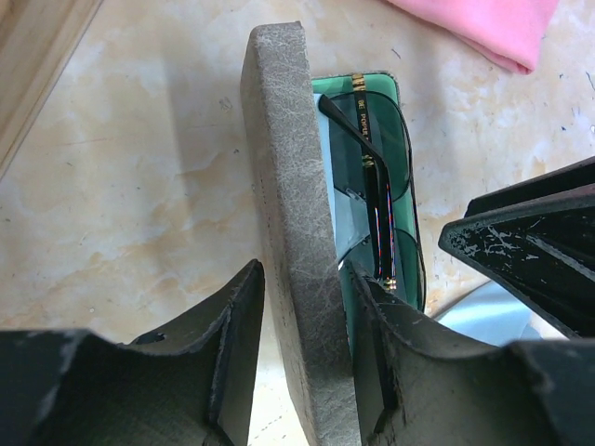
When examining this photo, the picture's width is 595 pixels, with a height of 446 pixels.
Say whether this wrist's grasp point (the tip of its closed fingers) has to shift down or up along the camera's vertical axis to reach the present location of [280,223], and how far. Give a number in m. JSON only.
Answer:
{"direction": "up", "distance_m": 0.019}

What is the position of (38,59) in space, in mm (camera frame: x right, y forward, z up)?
(-123, 168, 77)

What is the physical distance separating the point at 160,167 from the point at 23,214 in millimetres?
66

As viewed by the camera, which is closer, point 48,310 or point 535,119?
point 48,310

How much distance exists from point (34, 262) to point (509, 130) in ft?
0.928

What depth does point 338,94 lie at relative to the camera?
0.602ft

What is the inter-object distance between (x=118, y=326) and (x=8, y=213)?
7.4cm

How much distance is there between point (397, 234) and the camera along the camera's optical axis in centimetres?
19.5

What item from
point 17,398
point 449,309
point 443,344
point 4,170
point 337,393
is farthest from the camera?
point 449,309

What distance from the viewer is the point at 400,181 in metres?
0.194

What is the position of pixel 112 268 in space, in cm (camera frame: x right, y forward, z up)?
(-9.6, 18.2, -2.2)

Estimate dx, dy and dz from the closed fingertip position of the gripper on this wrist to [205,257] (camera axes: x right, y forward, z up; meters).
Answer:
(-0.052, 0.043, 0.001)

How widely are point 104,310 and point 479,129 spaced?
0.792 ft

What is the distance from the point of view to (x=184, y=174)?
7.40 inches

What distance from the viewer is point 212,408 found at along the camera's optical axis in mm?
70

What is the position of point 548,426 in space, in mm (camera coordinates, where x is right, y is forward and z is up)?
(21, 30, -17)

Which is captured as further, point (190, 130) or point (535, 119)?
point (535, 119)

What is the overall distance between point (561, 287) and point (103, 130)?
20.8cm

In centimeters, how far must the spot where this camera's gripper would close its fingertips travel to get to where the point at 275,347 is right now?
7.7

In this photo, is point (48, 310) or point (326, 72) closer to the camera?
point (48, 310)

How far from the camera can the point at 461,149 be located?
0.227 metres

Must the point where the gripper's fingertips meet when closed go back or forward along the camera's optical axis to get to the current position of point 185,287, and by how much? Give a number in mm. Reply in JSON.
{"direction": "forward", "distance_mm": 41}

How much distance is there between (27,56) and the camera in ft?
0.545

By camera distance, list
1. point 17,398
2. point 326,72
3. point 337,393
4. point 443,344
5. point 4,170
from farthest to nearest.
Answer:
point 326,72, point 4,170, point 337,393, point 443,344, point 17,398

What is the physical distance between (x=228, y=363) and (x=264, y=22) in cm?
17.9

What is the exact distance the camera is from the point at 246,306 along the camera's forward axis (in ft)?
0.353

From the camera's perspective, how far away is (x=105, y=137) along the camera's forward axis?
0.178 metres
